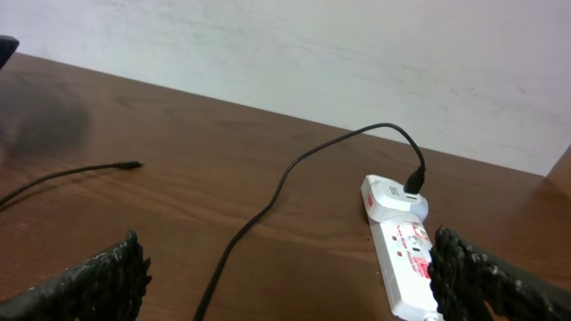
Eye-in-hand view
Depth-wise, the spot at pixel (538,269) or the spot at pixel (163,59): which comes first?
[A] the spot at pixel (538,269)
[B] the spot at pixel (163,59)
A
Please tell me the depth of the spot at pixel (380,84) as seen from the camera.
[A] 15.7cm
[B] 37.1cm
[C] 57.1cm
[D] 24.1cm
C
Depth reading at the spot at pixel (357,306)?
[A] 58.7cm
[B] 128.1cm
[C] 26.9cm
C
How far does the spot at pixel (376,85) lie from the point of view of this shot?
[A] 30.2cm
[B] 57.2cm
B
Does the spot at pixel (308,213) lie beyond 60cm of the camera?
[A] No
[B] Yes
A
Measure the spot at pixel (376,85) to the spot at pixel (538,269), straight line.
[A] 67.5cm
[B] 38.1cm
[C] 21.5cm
B
